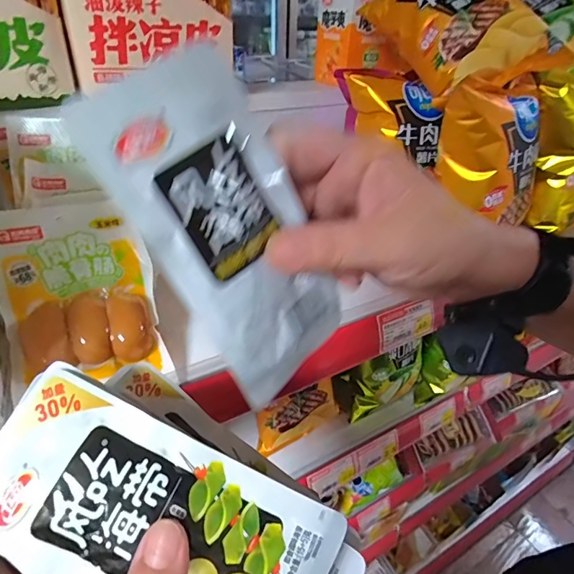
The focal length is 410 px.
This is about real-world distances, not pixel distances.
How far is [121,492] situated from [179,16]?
0.43 metres

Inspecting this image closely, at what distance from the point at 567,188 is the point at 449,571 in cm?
122.7

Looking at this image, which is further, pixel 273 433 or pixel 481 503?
pixel 481 503

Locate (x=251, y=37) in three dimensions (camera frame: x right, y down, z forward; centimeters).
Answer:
(-14.6, -102.1, 166.7)

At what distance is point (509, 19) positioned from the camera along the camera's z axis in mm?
384

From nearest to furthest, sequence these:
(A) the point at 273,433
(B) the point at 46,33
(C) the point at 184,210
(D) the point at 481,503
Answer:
(C) the point at 184,210 < (B) the point at 46,33 < (A) the point at 273,433 < (D) the point at 481,503

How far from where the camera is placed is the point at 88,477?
0.546 feet

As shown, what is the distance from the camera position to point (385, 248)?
0.18m

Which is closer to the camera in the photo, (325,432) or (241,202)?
(241,202)

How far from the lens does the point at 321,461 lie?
536 millimetres

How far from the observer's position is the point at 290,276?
7.30 inches

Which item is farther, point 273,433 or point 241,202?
point 273,433

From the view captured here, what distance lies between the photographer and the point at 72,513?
0.16 meters

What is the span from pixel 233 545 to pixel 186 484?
0.103 feet

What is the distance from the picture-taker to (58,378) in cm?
17.8

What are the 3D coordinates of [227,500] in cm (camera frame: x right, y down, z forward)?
(-2.5, 9.1, 17.4)

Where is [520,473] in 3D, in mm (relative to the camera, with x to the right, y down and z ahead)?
(750, 600, 1308)

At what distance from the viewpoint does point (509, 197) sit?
0.41m

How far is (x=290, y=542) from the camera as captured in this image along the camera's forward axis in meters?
0.17

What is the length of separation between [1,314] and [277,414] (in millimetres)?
321

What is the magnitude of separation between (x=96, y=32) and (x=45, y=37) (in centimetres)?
4.4

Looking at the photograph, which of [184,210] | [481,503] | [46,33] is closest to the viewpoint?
[184,210]

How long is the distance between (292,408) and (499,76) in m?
0.43
